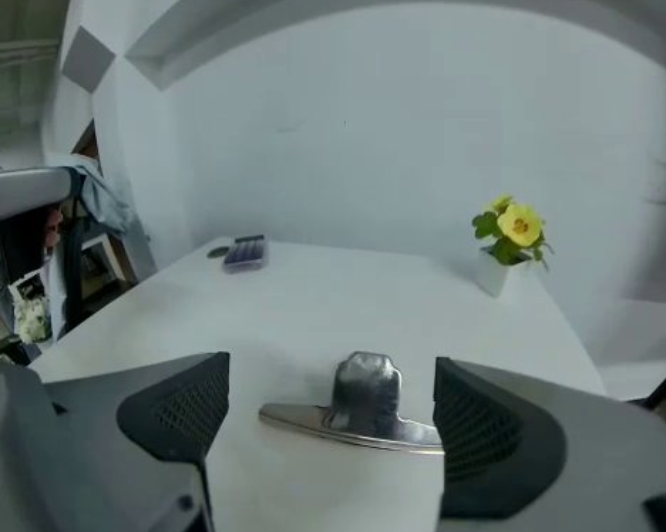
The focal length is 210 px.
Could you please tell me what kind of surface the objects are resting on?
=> They are resting on a plain white tabletop next to a pale wall.
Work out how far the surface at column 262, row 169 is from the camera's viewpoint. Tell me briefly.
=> Maybe 586 mm.
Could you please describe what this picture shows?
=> A gripper's two jaws are on either side of a shiny metal clip, with a small potted plant with yellow flowers and a small purplish case further back.
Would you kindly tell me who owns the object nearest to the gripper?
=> Sorry, the photo can't show that.
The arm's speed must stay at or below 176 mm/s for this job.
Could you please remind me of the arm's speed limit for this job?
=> 176 mm/s.
